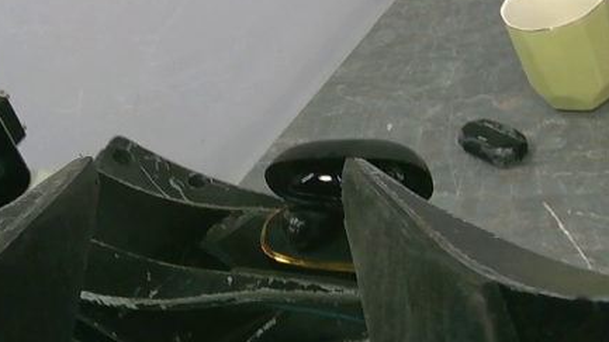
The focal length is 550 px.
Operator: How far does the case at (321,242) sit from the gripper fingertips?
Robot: 4.5 centimetres
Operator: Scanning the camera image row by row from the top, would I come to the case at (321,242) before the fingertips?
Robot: no
